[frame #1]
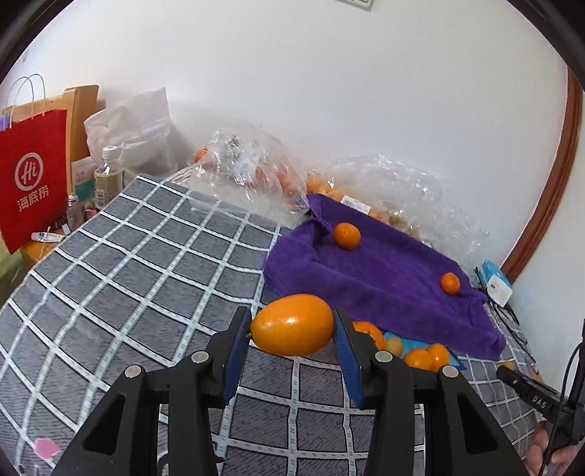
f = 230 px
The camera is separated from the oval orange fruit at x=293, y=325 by 9.7 centimeters.
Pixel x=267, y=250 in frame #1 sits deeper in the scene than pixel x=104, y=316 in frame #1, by 14.3 centimeters.
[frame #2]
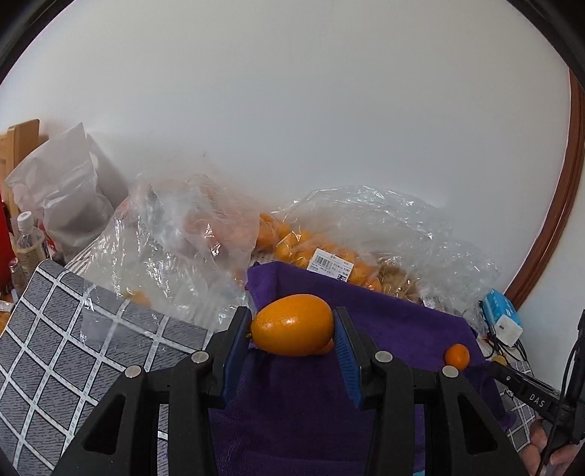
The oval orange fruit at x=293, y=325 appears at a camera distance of 9.8 centimeters.
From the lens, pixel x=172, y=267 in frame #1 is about 19.0 centimeters away.
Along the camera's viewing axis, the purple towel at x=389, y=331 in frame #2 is 26.3 centimeters out.
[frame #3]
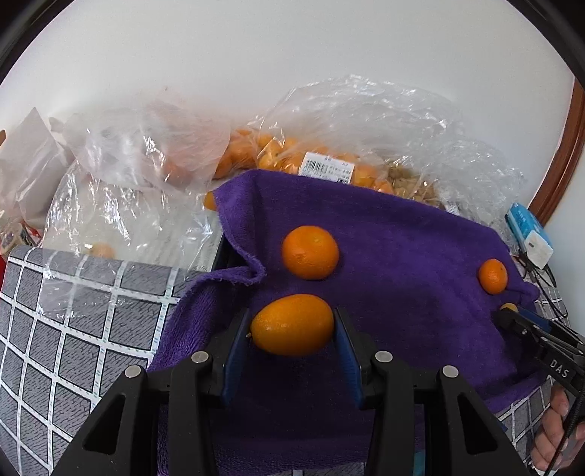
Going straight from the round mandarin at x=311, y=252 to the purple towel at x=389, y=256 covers 9.0 centimeters.
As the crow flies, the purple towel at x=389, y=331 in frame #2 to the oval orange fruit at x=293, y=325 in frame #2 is 22.3 centimeters.
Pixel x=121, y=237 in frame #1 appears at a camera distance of 18.9 centimeters.
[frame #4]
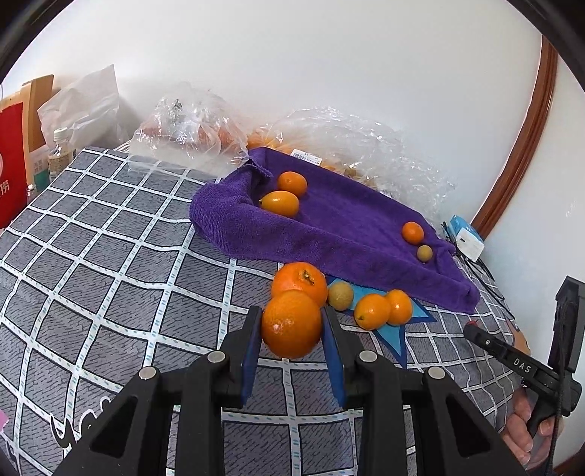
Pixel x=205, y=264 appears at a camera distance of 17.4 centimeters.
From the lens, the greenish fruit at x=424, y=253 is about 31.3 centimeters away.
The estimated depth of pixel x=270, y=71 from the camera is 40.3 centimeters.
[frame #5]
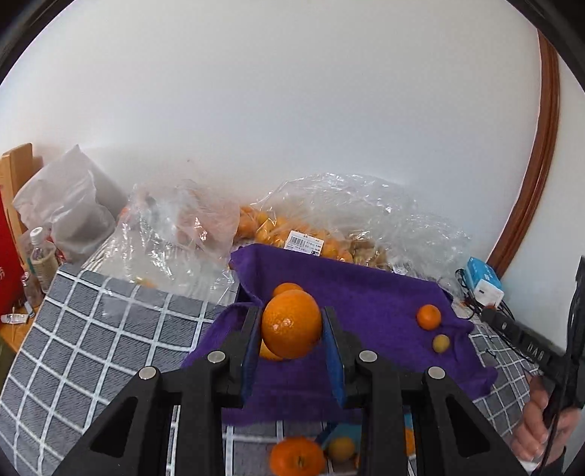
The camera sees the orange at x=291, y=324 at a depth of 9.9 centimeters.
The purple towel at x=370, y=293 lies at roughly 33.4 centimeters from the camera.
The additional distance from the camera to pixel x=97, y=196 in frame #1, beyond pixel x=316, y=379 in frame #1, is 15.0 centimeters.
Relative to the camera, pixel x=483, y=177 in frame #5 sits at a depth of 42.8 centimeters.
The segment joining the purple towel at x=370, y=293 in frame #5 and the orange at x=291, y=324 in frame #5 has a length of 26.8 centimeters.
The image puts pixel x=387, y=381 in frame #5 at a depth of 6.0 centimeters.
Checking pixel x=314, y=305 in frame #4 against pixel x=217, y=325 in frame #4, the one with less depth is pixel x=314, y=305 in frame #4.
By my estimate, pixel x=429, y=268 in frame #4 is 31.6 centimeters from the camera.
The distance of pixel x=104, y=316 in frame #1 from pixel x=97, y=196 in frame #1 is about 30.9 centimeters.
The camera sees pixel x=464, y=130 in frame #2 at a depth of 31.6 centimeters.
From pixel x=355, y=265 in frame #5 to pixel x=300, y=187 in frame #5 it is 15.5 centimeters.
